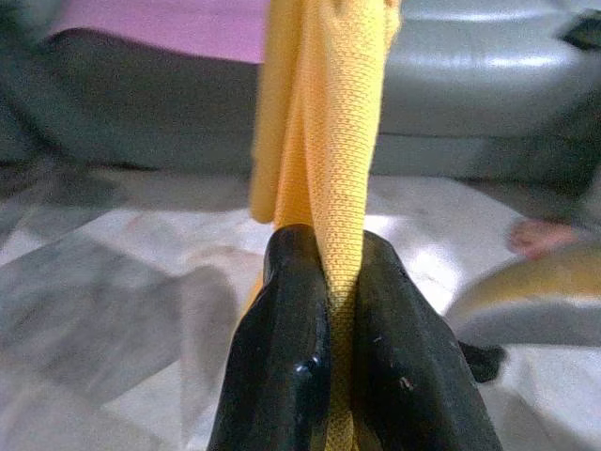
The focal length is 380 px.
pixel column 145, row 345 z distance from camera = 84.0 centimeters
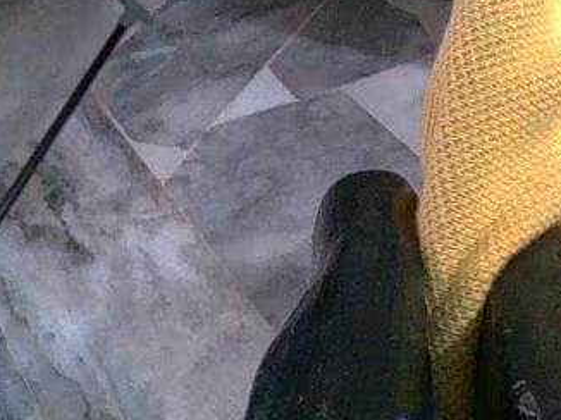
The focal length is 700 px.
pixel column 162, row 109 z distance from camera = 118.4 centimeters
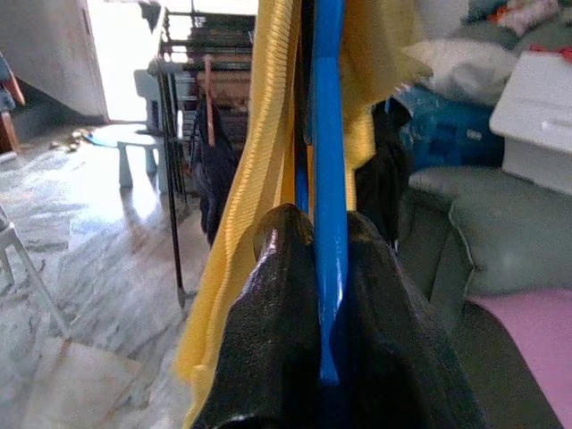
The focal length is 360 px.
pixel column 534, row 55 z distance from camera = 85.1 centimeters
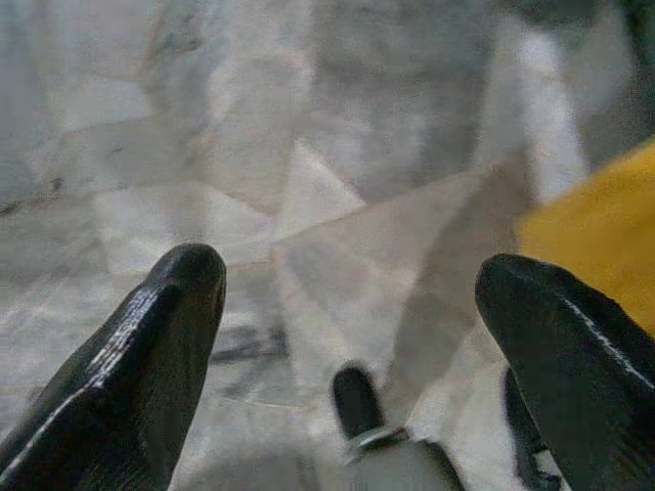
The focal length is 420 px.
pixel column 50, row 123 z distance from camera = 80.6 centimeters
